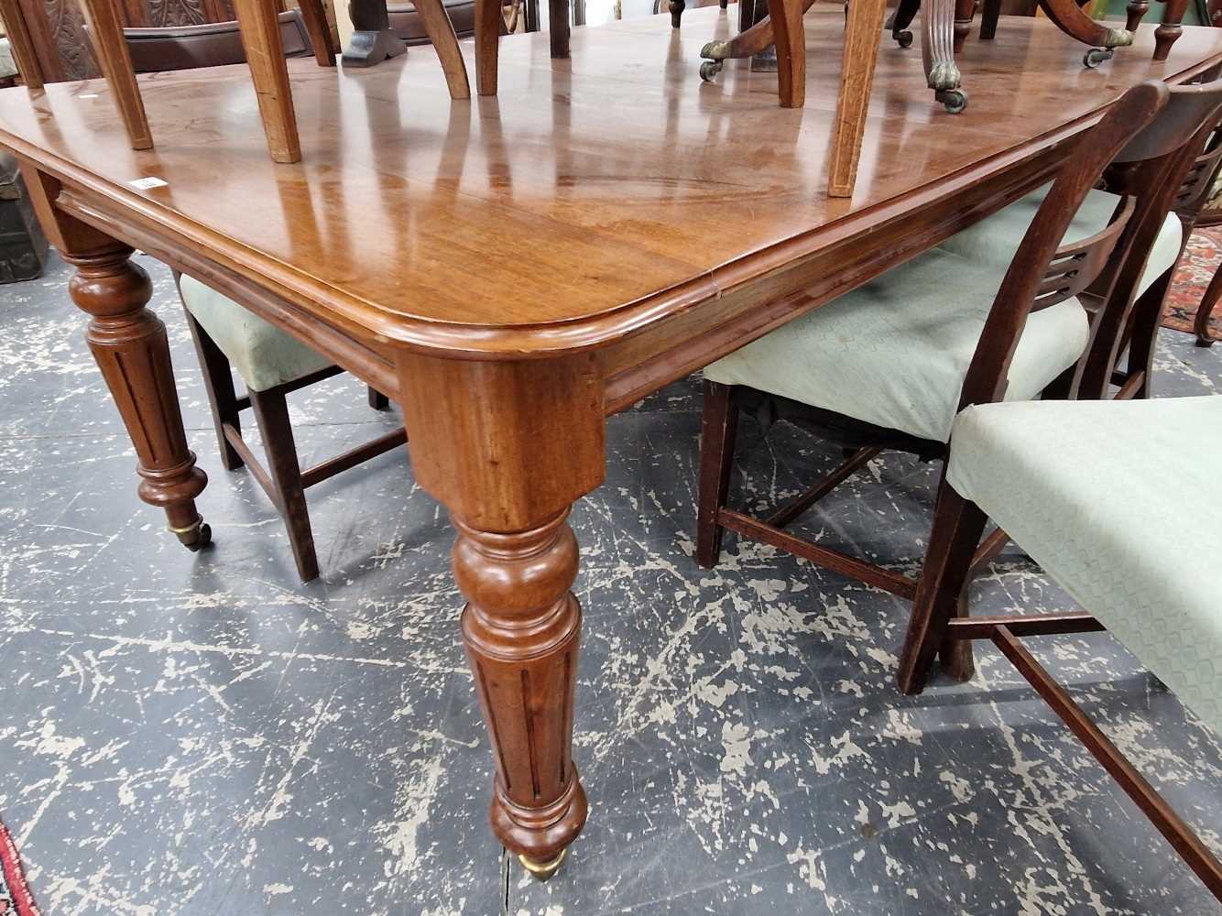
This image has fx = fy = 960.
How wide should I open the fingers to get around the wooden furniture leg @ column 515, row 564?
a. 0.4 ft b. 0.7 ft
a
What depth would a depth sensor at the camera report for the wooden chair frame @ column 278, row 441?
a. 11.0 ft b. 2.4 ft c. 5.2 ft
c
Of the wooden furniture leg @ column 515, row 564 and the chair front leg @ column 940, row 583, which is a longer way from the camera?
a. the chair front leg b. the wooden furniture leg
a
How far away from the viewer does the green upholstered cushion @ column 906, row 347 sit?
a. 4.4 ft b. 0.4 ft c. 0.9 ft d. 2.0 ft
a
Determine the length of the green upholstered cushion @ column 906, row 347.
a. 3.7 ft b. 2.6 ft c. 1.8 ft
c
